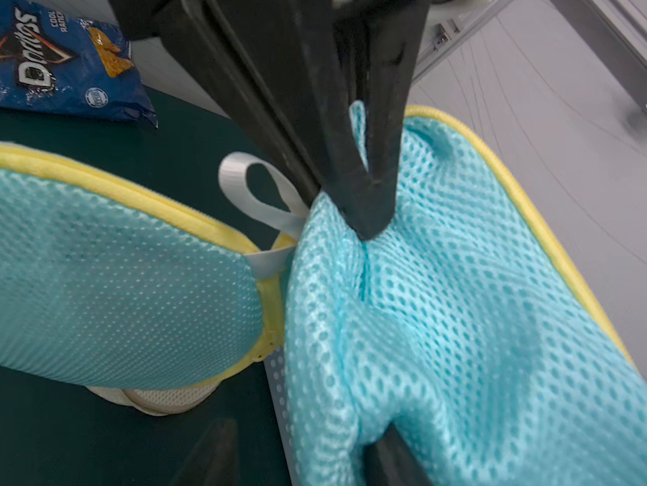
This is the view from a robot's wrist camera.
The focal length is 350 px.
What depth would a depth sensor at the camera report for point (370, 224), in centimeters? 11.2 centimetres
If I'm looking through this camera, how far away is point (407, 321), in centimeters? 10.6 centimetres
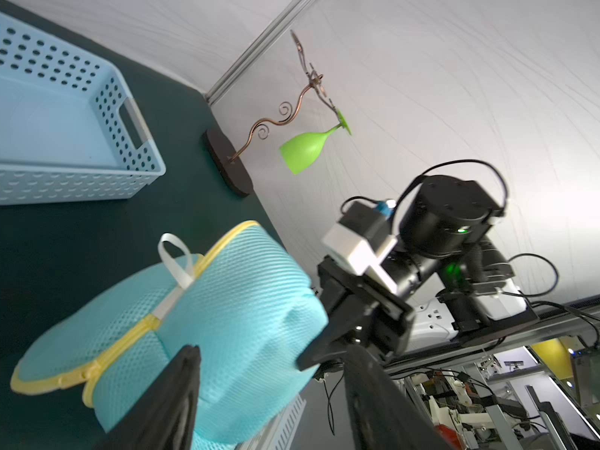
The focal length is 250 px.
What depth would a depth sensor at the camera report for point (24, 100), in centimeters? 30.6 centimetres
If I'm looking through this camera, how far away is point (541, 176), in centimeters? 65.3 centimetres
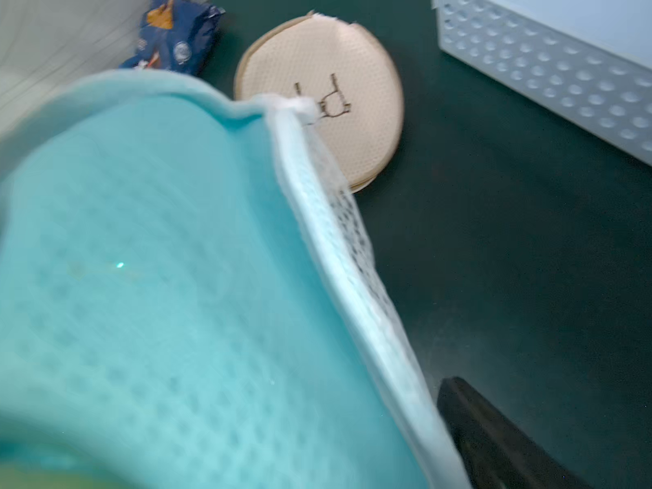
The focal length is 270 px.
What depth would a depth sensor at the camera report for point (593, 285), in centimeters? 22.3 centimetres
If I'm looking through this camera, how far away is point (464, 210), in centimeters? 26.4 centimetres
